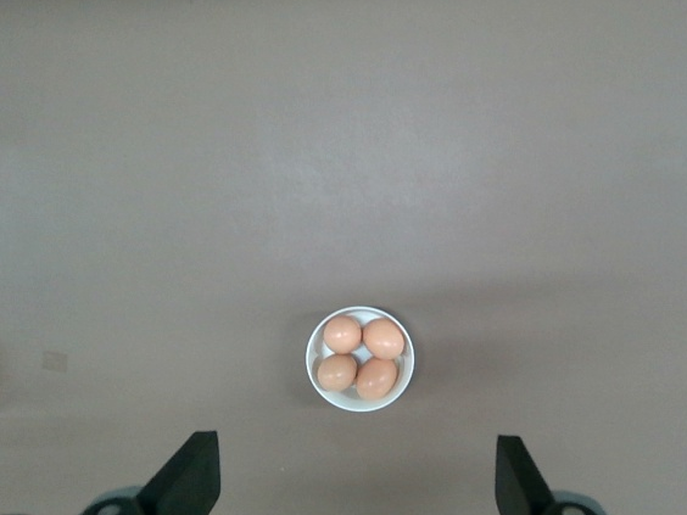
Measured against the claw, the white bowl @ <347, 399> lies left.
In the gripper's forward direction, the gap from the tips to the egg @ <378, 375> measures 13.6 in.
In the pointing direction, the distance still to close between the jaws and the white bowl @ <347, 399> is 14.0 in.
